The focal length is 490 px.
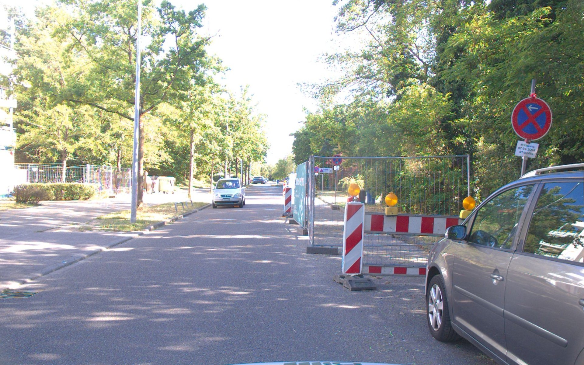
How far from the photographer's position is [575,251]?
2978 mm

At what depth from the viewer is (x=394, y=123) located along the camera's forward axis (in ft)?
51.4

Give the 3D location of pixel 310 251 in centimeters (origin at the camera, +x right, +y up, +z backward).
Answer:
(29, -146, -1042)

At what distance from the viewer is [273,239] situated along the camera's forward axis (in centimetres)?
1256

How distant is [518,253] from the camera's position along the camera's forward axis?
11.6ft

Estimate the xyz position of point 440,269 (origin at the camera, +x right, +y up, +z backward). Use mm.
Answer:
(1518, -910, -5200)

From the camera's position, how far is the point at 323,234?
1397cm

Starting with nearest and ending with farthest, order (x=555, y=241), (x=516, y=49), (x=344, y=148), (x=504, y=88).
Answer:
(x=555, y=241) → (x=516, y=49) → (x=504, y=88) → (x=344, y=148)

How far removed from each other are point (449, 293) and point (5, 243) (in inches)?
393

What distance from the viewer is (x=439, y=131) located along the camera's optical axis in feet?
53.6

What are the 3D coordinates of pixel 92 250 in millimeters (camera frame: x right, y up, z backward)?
(-4413, -1454, -10632)

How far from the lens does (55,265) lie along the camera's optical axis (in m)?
8.72

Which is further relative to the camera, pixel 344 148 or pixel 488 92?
pixel 344 148

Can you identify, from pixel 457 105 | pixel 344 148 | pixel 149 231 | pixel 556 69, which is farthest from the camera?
pixel 344 148

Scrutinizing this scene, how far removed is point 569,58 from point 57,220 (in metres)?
15.3

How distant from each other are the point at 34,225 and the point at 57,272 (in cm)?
730

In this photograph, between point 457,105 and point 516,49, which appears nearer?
point 516,49

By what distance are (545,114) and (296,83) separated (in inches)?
740

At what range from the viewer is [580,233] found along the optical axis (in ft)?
9.72

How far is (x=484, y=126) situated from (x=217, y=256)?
6987 millimetres

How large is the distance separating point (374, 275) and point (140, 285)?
359 cm

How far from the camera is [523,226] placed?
3.51 metres

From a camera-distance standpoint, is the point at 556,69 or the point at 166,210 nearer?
the point at 556,69
